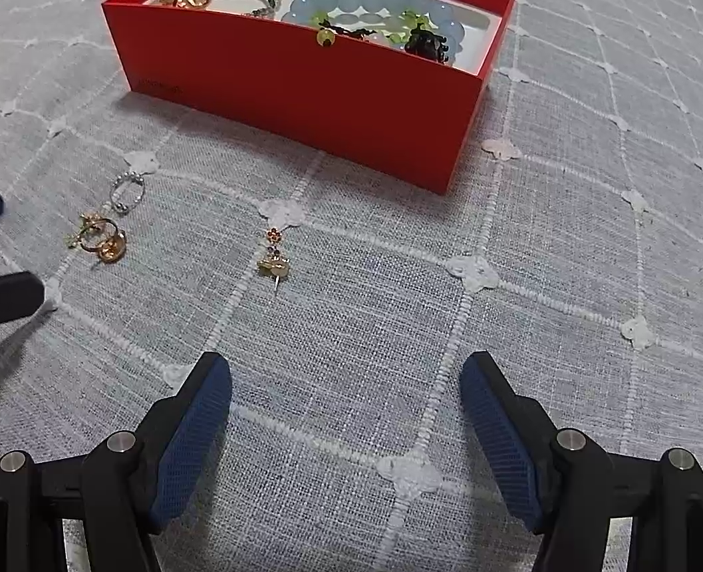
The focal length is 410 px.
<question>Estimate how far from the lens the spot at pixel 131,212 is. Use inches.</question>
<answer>5.9 inches</answer>
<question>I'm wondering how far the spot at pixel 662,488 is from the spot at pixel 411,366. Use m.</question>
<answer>0.085 meters</answer>
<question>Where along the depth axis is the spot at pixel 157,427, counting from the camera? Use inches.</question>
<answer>3.1 inches</answer>
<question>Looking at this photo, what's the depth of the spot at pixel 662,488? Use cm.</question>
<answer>5.8 centimeters</answer>
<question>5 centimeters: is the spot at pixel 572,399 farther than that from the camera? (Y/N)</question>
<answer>Y</answer>
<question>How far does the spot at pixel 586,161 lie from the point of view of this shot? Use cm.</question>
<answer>17.8 centimeters</answer>
